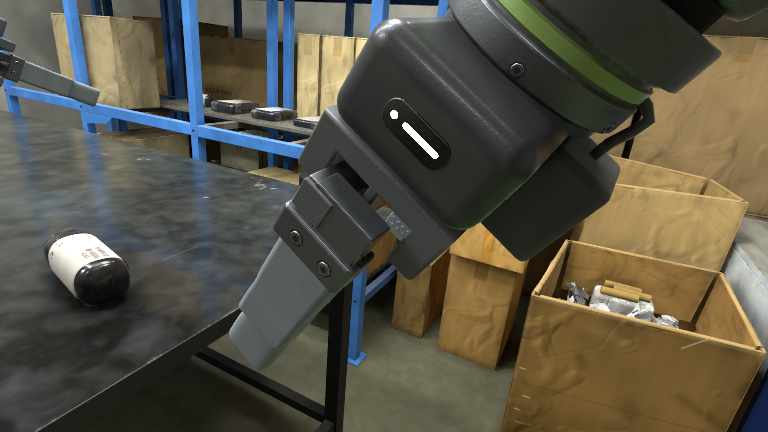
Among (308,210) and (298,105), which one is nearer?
(308,210)

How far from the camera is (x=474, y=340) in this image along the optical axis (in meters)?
1.653

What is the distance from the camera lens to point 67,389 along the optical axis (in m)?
0.410

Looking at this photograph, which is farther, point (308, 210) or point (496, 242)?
point (496, 242)

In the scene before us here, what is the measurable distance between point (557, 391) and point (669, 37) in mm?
1200

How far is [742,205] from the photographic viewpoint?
1.252 m

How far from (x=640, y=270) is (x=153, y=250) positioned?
138.1 cm

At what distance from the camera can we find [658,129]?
1.775 meters

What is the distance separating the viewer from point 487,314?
62.80 inches

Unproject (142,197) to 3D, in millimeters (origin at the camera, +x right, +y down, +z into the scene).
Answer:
(-539, -41, 925)

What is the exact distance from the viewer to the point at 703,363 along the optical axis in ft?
3.088

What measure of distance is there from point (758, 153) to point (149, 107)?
2.710 meters

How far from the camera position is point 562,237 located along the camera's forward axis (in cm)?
206.8

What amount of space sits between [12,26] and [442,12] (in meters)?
2.649

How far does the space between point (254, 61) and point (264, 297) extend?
250.8 cm

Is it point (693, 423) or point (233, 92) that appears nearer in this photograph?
point (693, 423)

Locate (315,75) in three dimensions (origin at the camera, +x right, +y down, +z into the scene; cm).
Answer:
(-34.8, -71.3, 210.3)

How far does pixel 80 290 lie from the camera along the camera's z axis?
1.680 feet

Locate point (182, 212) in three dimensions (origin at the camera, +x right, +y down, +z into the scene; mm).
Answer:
(-420, -7, 864)

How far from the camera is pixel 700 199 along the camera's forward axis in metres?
1.284

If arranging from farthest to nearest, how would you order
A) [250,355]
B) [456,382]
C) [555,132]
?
1. [456,382]
2. [250,355]
3. [555,132]

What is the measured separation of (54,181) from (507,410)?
1.313 m

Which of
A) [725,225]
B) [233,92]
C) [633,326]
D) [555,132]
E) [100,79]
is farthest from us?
[233,92]
